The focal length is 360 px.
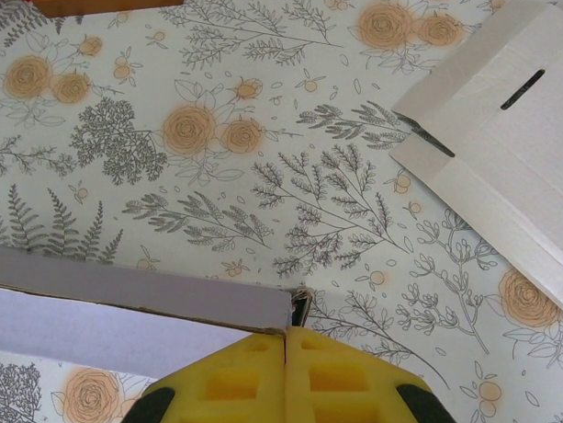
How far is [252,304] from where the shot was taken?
4.21 inches

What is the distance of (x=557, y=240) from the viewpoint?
0.716 feet

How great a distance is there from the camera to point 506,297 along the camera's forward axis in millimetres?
229

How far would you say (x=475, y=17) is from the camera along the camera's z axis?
0.276 metres

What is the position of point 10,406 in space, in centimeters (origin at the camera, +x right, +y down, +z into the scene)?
(-17.9, 12.9, 23.4)

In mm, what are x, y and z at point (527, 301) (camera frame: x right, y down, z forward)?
(158, 57, 228)

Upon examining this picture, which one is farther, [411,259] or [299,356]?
[411,259]

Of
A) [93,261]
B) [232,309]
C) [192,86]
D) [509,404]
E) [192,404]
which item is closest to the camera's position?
[192,404]

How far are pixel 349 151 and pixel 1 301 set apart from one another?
213 mm

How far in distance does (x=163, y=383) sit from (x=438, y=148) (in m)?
0.233

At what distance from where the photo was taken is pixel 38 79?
0.289 metres

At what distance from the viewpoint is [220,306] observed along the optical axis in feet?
0.349

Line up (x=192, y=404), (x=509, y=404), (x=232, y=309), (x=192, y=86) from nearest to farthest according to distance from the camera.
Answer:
(x=192, y=404) < (x=232, y=309) < (x=509, y=404) < (x=192, y=86)

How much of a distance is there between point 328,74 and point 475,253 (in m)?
0.166

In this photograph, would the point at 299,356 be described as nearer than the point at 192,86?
Yes

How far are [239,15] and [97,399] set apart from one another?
301 millimetres

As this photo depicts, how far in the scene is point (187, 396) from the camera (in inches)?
2.40

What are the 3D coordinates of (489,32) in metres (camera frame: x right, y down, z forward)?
(0.153, -0.132, 0.261)

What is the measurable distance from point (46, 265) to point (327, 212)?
0.170m

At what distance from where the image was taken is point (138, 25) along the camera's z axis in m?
0.294

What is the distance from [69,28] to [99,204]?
0.161m

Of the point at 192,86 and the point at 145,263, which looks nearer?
the point at 145,263

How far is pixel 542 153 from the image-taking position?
228 millimetres
